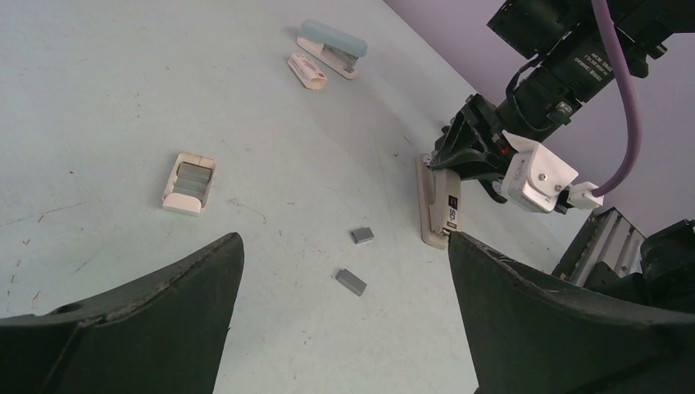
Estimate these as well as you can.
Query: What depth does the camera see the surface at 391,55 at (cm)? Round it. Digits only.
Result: 66
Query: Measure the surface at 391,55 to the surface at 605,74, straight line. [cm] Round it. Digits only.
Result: 42
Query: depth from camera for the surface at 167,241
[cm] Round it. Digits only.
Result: 28
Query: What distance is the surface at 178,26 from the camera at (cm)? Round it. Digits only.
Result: 44
